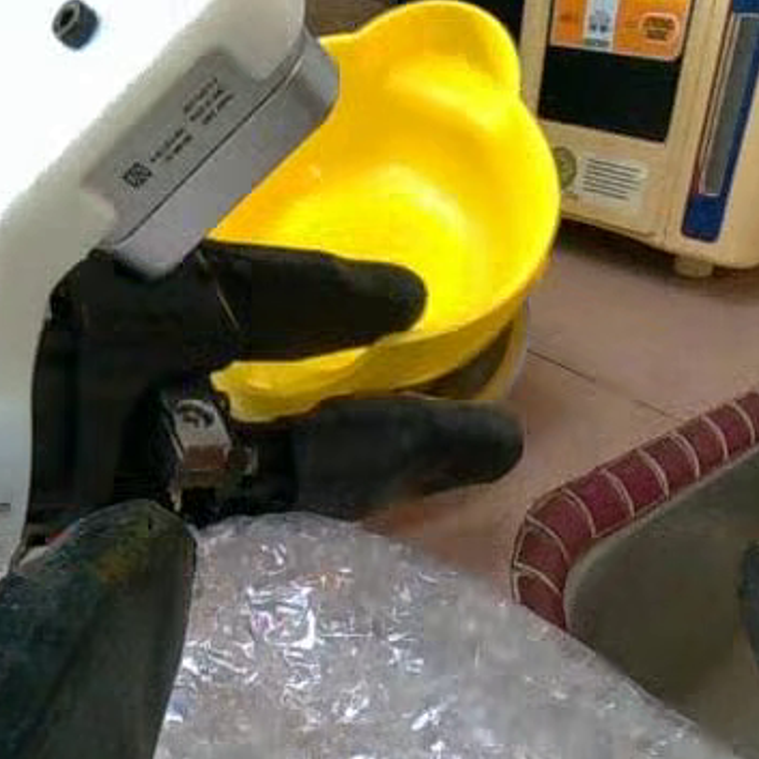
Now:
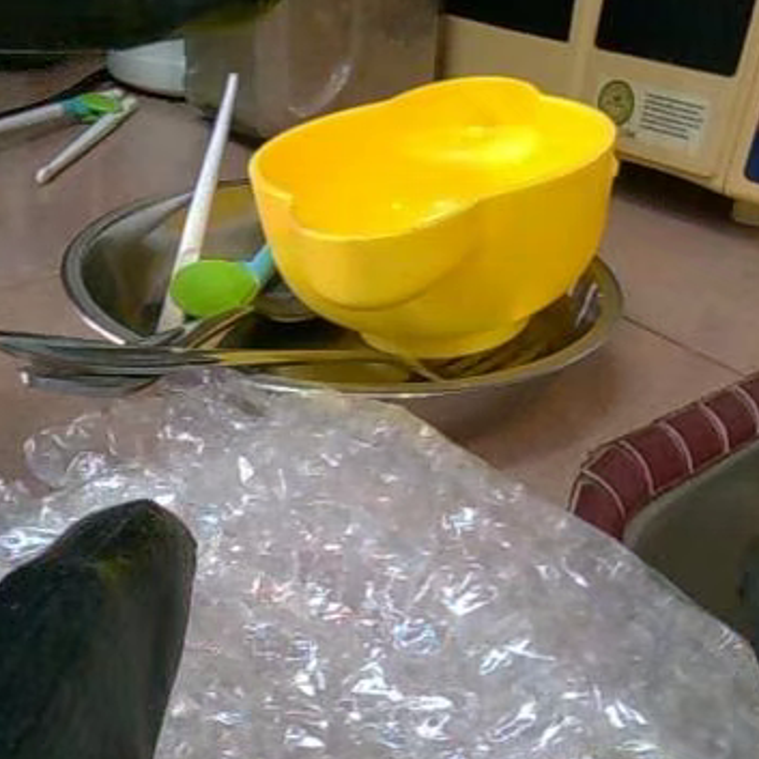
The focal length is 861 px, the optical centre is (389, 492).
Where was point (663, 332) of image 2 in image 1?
[606, 382]
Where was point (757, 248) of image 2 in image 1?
[698, 299]
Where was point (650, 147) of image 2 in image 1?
[593, 207]
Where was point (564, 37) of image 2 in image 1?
hidden
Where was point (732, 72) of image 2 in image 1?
[663, 138]
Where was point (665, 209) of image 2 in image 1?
[611, 264]
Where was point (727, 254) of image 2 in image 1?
[669, 306]
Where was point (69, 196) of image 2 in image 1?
hidden
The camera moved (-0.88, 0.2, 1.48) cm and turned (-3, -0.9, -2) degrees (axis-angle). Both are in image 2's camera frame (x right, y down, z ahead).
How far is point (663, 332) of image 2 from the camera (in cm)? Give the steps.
Same point in image 1: (606, 382)
Lens distortion: small
Corrected for the turn = (606, 382) rotated by (3, 0.9, 2) degrees = (627, 343)
Disparity in x = 627 - 663 = -36 px
Pixels from centre = 627 - 389 = 238 px
Depth = (focal length * move right - pixels from centre * move ahead) / disparity = (861 * (-0.88) - 238 * 1.48) / (-36) = (-757.68 - 352.24) / (-36) = -1109.92 / (-36) = 30.8 cm
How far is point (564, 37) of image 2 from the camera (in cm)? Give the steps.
Same point in image 1: hidden, so can't triangulate
Depth by eye ≈ 38.7 cm
